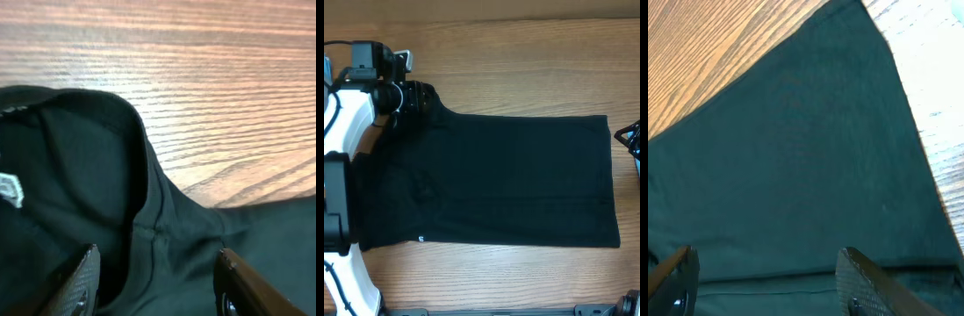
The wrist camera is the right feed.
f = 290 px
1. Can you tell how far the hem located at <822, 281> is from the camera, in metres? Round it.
0.28
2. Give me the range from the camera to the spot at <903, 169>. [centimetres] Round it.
22
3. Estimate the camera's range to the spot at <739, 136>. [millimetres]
301
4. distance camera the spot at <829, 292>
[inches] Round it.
11
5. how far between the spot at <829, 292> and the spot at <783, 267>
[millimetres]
54
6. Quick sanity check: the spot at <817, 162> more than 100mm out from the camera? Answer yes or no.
yes
